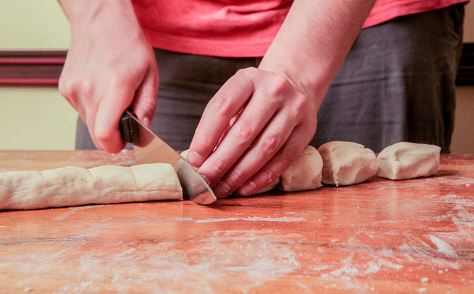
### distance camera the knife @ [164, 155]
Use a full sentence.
Relative to the camera, the knife @ [164, 155] sits at a depth of 20.3 in.

